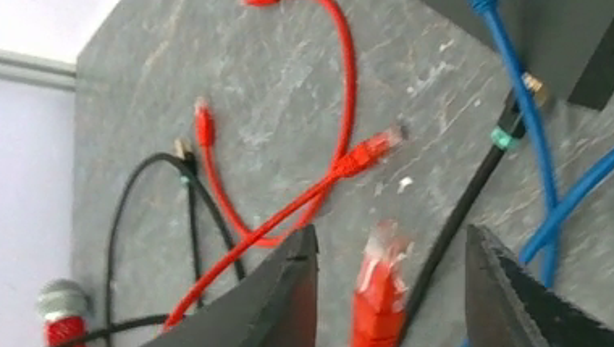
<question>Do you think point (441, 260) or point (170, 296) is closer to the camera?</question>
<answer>point (441, 260)</answer>
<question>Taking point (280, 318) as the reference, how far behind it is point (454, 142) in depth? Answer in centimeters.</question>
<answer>25</answer>
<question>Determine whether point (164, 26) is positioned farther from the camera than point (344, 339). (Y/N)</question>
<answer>Y.</answer>
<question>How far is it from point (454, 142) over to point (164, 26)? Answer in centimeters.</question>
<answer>44</answer>
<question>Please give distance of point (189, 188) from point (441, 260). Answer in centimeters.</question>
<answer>30</answer>
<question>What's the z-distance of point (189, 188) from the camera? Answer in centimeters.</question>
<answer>60</answer>
